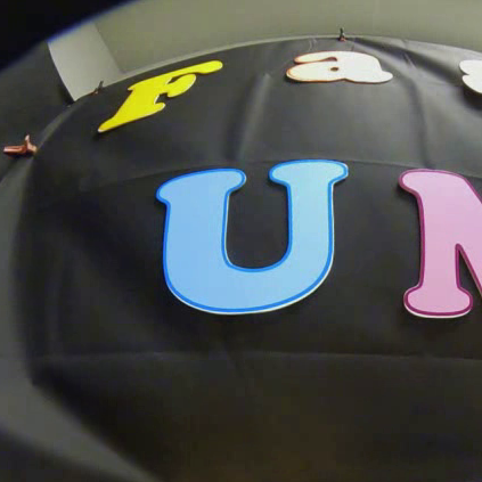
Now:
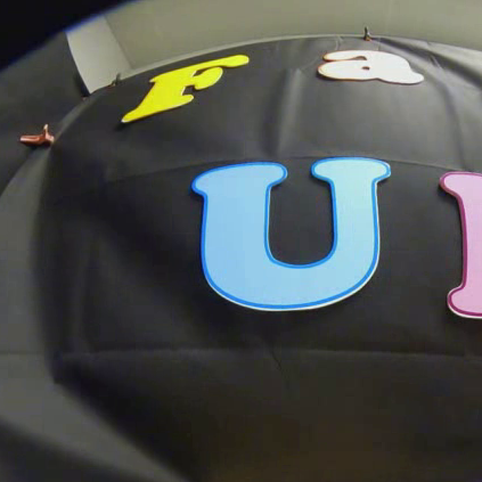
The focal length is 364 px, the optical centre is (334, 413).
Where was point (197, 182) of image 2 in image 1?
[161, 190]
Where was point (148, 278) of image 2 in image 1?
[116, 285]
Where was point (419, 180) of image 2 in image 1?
[379, 180]
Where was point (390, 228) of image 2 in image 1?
[346, 229]
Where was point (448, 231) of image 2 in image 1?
[406, 230]
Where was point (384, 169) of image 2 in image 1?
[342, 170]
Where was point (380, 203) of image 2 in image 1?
[335, 204]
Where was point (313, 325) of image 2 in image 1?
[270, 327]
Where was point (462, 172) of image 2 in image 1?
[423, 170]
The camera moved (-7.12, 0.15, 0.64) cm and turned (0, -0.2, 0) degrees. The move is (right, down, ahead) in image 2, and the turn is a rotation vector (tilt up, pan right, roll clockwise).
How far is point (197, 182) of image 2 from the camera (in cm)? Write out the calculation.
In image 1: (161, 190)
Lens distortion: too large to triangulate
Estimated depth ≈ 49.3 cm
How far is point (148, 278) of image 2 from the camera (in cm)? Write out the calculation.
In image 1: (116, 285)
Lens distortion: too large to triangulate
Estimated depth ≈ 53.3 cm
